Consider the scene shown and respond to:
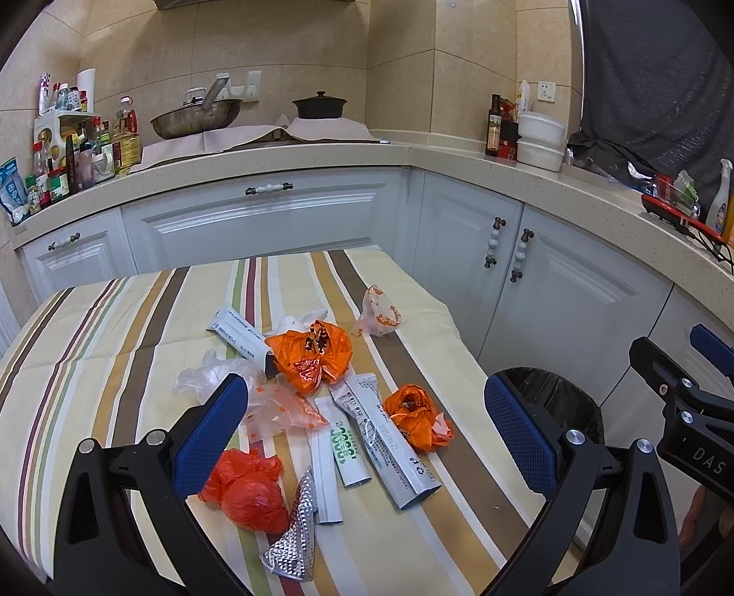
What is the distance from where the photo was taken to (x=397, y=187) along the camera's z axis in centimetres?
80.2

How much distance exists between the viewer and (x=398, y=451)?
0.551 feet

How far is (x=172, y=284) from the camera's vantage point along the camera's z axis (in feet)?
1.291

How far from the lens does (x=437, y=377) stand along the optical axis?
0.269 m

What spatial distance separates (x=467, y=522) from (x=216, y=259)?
28.88 inches

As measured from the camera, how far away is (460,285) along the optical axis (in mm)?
726

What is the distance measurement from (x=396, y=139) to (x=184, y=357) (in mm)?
1011

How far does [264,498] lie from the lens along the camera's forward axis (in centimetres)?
12.7

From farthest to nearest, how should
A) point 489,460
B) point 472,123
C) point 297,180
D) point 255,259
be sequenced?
point 472,123
point 297,180
point 255,259
point 489,460

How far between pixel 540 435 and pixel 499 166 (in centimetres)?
56.1

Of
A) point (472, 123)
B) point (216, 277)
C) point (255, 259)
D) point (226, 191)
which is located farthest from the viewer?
point (472, 123)

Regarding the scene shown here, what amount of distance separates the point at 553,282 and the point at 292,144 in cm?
65.7

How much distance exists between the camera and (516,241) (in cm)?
53.4

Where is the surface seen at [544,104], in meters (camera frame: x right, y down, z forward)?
(0.683, -0.742, 0.761)

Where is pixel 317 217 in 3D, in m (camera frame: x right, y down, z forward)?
(-0.131, -0.213, 0.741)

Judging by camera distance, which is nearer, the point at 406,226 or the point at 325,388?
the point at 325,388

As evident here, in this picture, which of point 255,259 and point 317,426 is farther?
point 255,259

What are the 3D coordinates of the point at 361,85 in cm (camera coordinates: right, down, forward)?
(-2.7, -97.0, 105.8)

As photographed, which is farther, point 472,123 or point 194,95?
point 472,123

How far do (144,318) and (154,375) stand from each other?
0.128m

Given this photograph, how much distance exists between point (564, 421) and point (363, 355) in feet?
1.524

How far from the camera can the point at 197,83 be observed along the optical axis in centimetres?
74.8

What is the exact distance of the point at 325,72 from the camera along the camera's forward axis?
958 mm
